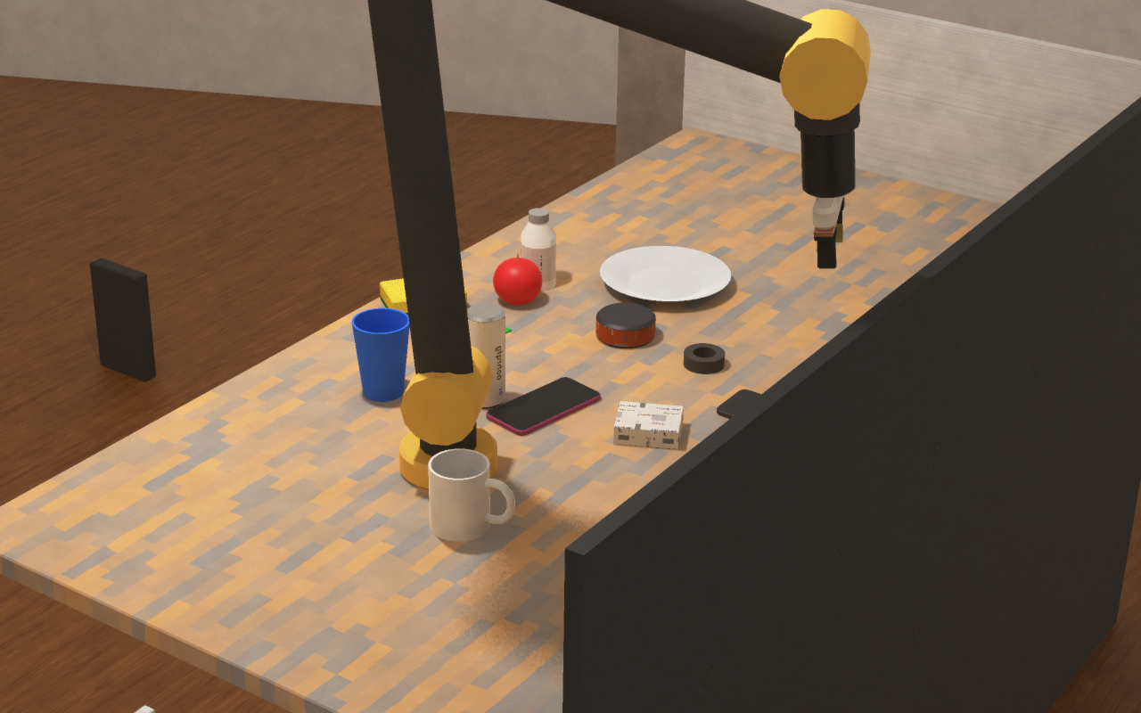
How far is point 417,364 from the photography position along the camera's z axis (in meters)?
2.41

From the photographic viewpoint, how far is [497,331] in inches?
101.81

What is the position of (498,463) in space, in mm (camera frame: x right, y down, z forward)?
(-91, 135, 2510)

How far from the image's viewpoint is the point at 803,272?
303.1 centimetres

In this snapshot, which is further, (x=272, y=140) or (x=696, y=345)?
(x=272, y=140)

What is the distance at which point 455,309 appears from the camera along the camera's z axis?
2.37 meters

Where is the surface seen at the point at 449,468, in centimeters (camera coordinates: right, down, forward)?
(-14.5, 13.4, 237.7)

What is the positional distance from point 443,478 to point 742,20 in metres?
0.63

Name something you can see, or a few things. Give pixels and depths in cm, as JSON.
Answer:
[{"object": "cup", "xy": [381, 352], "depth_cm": 260.5}, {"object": "bottle", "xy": [540, 245], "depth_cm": 292.3}]

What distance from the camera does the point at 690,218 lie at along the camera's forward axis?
10.523ft

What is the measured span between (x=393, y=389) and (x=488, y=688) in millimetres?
646

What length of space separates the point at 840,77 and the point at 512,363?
79.1 centimetres

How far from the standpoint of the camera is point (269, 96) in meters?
5.78

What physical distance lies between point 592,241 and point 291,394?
2.151 feet

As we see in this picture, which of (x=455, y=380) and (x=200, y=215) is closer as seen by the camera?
(x=455, y=380)

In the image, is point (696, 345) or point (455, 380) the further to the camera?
point (696, 345)

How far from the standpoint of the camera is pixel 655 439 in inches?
100.15

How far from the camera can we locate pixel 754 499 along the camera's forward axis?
202.5cm
